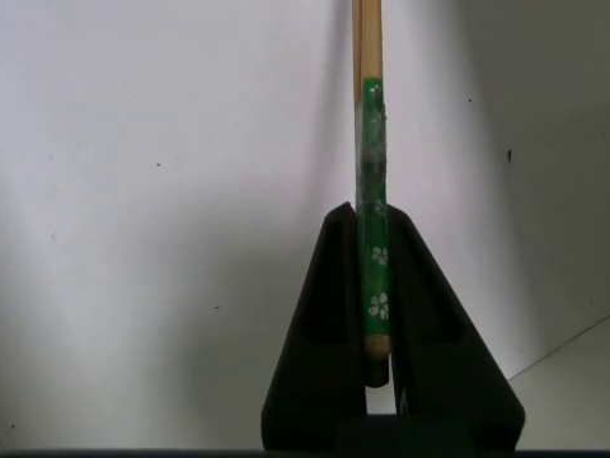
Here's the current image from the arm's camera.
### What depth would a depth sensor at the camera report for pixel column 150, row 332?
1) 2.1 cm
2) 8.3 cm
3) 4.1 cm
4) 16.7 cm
4

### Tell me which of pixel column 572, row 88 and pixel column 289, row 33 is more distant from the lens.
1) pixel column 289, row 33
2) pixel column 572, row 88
2

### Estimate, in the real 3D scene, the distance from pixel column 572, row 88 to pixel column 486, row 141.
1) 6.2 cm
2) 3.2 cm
1

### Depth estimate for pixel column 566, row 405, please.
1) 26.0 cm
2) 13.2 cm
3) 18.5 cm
3

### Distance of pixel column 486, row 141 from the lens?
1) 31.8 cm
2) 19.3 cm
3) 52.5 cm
2

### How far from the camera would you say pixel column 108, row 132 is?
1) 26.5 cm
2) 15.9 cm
2

